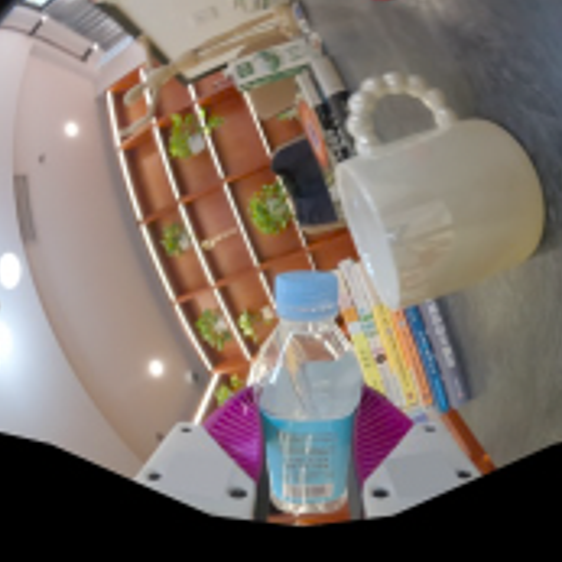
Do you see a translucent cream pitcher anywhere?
yes
